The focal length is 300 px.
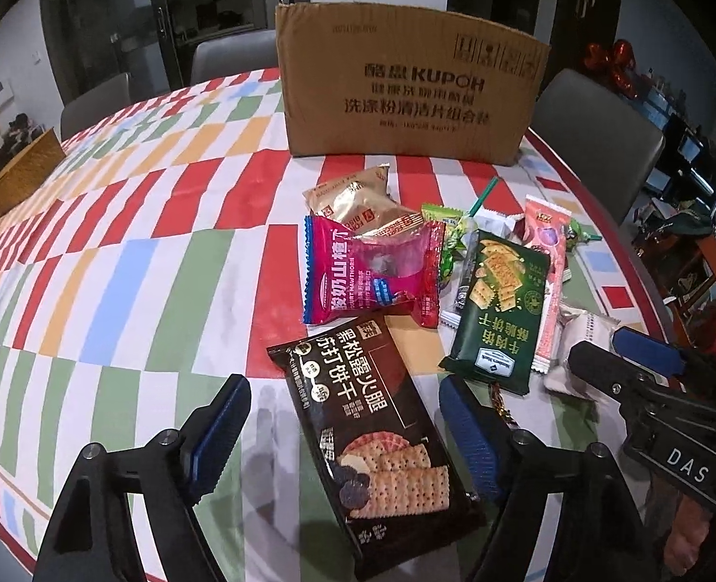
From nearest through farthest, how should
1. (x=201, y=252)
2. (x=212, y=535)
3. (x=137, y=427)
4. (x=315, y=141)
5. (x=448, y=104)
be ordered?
1. (x=212, y=535)
2. (x=137, y=427)
3. (x=201, y=252)
4. (x=448, y=104)
5. (x=315, y=141)

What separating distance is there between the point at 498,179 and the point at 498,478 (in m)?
0.261

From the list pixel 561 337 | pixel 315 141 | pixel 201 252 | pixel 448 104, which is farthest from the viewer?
pixel 315 141

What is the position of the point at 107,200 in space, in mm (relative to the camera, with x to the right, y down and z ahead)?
(-284, -108, 235)

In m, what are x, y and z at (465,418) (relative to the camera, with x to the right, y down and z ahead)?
(0.037, 0.042, 0.088)

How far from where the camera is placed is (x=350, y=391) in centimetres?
12.4

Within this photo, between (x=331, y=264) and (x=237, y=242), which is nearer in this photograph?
(x=331, y=264)

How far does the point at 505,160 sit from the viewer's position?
0.860 ft

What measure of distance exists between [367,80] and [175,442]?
0.840ft

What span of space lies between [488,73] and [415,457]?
27.6cm

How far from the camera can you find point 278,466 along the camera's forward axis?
11.5 cm

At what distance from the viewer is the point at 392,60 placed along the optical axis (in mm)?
178

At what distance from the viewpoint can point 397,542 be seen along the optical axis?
0.278ft

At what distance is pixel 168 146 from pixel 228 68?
0.481 metres

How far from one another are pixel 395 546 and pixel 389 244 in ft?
0.460

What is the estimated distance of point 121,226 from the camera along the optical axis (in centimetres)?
20.6

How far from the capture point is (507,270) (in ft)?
0.484

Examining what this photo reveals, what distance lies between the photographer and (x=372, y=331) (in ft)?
0.462

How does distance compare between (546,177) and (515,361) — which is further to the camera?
(546,177)

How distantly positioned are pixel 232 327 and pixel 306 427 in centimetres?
7.4

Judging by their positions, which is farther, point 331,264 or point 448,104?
point 448,104

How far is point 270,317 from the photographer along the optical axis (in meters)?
0.160

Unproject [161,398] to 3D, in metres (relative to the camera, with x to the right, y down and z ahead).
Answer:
(-0.107, 0.058, 0.128)
